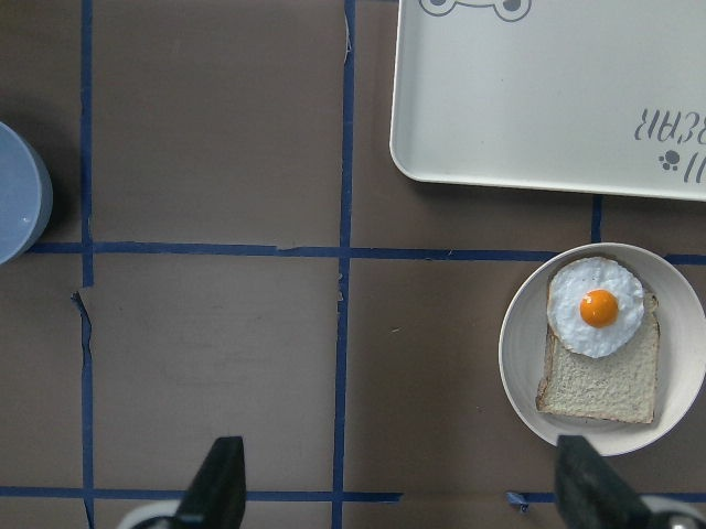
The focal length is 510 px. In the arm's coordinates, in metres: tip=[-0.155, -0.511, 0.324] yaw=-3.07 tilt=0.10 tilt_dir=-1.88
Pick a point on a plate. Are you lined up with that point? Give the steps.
Plate: at (519, 365)
Going straight down, the gripper lands at: (359, 321)
Gap right in the picture ~ 0.148 m
Gap up in the picture ~ -0.044 m
Picture right, in the arm's axes = (cos(yaw), sin(yaw)) = (cos(-3.07), sin(-3.07)) = (-0.997, -0.072)
Picture up, in the arm's axes = (-sin(yaw), cos(yaw)) = (0.072, -0.997)
Move = gap right * picture right + gap up * picture up = 0.148 * (-0.997, -0.072) + (-0.044) * (0.072, -0.997) = (-0.151, 0.033) m
New position = tip + move = (-0.155, -0.511) + (-0.151, 0.033) = (-0.306, -0.478) m
Distance to move = sqrt((-0.151)**2 + 0.033**2) = 0.155 m
Lined up (within 0.02 m)? 0.155 >= 0.02, so no
